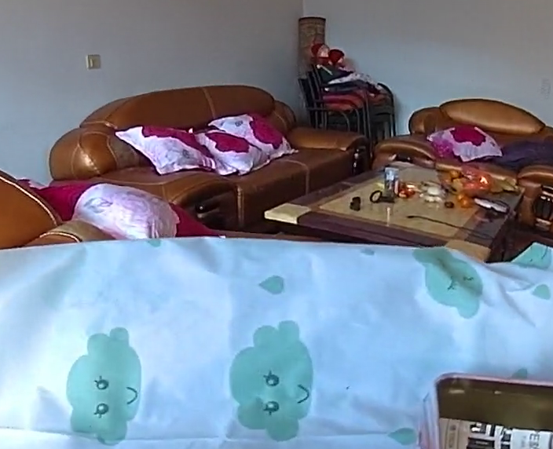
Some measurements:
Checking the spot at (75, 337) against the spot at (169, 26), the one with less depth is the spot at (75, 337).
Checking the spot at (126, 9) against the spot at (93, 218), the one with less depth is the spot at (93, 218).
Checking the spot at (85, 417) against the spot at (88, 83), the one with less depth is the spot at (85, 417).
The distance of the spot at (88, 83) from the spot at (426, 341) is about 9 ft.
